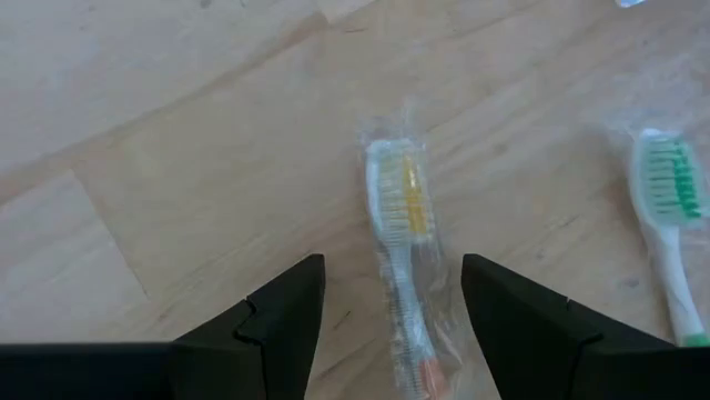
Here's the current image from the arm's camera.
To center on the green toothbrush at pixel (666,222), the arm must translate right.
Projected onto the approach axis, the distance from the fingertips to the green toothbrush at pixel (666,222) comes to 10 millimetres.
